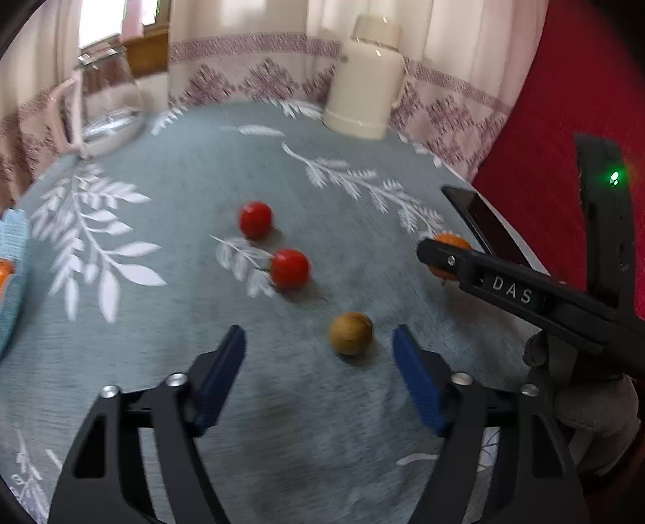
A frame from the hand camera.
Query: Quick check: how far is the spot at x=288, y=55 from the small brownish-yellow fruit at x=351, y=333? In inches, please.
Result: Approx. 24.5 inches.
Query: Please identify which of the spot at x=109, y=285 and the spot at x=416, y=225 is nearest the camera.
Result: The spot at x=109, y=285.
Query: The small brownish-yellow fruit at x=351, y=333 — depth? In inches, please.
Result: Approx. 5.3 inches.
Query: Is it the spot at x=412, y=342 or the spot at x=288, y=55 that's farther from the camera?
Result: The spot at x=288, y=55.
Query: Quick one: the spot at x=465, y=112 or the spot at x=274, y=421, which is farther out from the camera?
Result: The spot at x=465, y=112.
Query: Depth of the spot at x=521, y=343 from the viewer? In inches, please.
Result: Approx. 6.6 inches.
